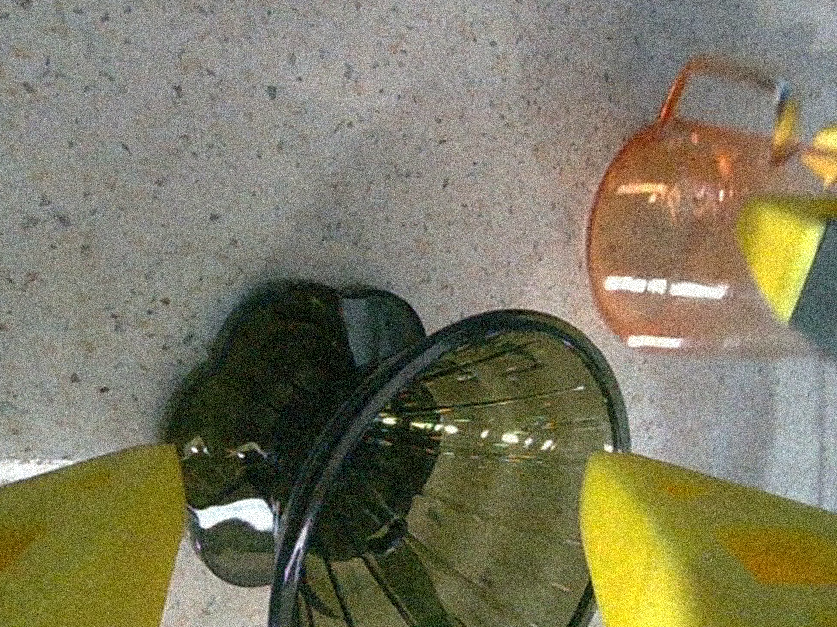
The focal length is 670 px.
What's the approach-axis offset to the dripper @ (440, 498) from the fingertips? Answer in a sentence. For the fingertips to be even with the dripper @ (440, 498), the arm must advance 76 millimeters.
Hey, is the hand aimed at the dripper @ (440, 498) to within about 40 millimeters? No
